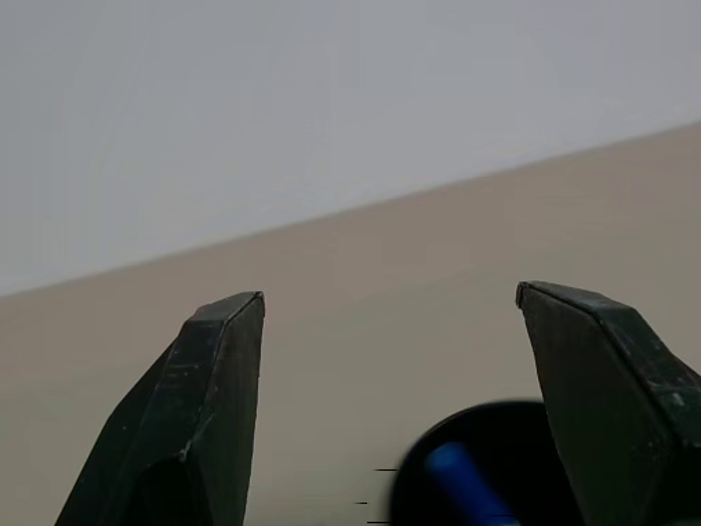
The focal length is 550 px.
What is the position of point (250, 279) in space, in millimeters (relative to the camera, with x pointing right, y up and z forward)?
(-93, -15, 505)

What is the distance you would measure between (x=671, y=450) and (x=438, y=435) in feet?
0.445

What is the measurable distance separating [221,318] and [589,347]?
0.173 feet

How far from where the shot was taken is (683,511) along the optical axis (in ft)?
0.214

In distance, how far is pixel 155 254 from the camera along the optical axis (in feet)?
1.880

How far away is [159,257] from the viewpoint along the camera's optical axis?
0.576m

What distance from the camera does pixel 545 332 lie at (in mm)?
96

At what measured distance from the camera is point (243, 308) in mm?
86

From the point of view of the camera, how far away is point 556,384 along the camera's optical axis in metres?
0.091

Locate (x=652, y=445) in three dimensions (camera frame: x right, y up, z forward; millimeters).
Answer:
(35, -21, 65)

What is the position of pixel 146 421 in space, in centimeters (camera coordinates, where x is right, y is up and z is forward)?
(-2.4, -1.8, 6.3)

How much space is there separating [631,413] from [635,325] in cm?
1.4

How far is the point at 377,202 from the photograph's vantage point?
0.607m

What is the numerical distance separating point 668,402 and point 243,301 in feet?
0.199

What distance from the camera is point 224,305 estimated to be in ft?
0.287

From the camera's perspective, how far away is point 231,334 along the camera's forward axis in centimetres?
7.8
